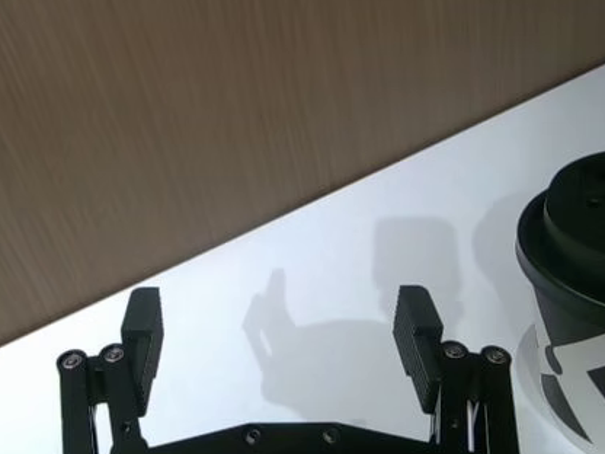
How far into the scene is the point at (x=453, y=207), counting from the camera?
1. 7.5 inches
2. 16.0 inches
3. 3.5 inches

2

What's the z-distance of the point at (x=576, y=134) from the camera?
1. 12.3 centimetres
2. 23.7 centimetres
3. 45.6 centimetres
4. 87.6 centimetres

3

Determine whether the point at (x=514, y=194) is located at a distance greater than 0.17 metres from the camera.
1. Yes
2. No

1

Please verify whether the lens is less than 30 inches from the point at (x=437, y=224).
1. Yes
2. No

1

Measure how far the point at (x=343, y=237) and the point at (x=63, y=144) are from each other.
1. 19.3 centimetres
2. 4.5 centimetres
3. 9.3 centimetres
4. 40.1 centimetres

1

